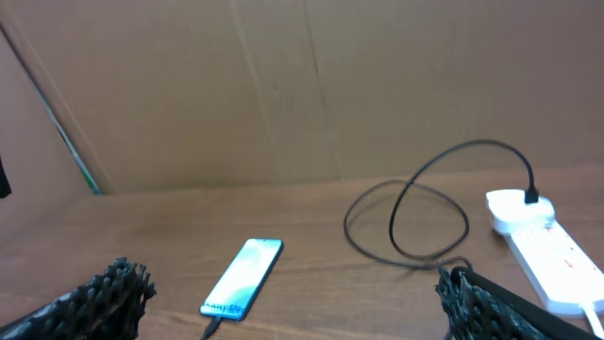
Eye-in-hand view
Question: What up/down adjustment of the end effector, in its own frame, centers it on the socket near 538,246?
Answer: Down 16.9 centimetres

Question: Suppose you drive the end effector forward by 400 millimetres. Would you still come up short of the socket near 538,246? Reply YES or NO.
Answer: NO

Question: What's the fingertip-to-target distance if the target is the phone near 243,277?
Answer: 41.0 centimetres

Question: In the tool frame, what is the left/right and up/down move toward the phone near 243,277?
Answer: Left 8.8 centimetres, down 27.8 centimetres

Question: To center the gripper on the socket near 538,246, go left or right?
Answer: Right

